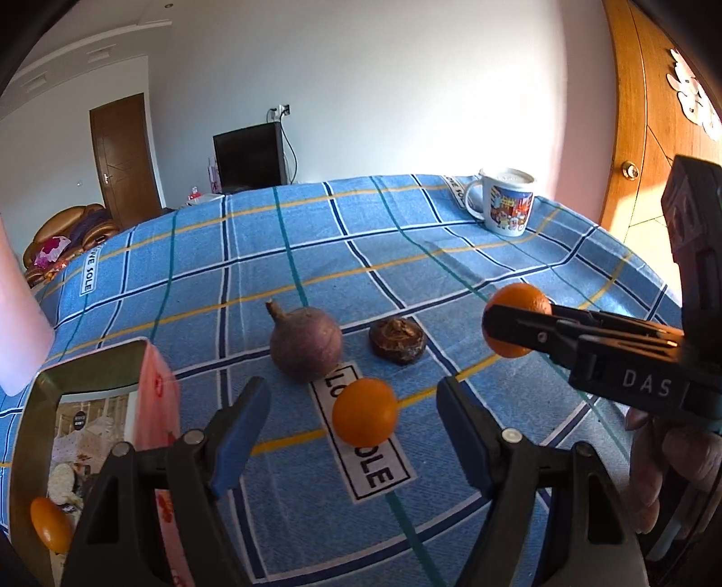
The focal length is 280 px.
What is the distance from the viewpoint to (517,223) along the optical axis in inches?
14.23

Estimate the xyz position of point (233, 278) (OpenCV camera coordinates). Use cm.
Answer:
(-13.5, -3.5, 28.9)

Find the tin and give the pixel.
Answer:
[97, 377]

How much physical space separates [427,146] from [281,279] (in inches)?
42.68

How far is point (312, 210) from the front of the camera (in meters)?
0.365

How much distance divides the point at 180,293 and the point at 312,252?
0.542 feet

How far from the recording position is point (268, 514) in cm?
10.7

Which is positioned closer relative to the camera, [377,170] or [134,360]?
[134,360]

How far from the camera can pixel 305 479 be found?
0.412ft

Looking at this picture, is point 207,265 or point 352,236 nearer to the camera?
point 207,265

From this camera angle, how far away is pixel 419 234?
1.204ft

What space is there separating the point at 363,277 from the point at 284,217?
15.4 cm

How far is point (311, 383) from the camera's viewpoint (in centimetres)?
17.9

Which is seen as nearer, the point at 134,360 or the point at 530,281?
the point at 134,360

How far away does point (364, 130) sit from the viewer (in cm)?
114.8

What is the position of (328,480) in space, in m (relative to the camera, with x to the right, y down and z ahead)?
(-0.013, 0.091, 0.126)

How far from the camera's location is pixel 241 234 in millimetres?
328

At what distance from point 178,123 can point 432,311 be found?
11.271ft
